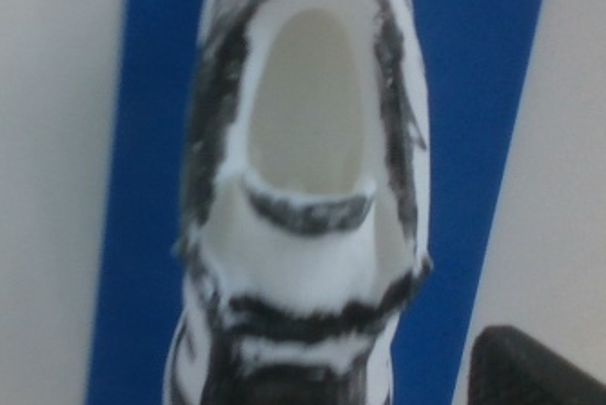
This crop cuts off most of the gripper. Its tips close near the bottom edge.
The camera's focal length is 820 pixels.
Q: With respect to the gripper, is the shoe seen at (298, 195) located on the left or on the right?
A: Right, I think.
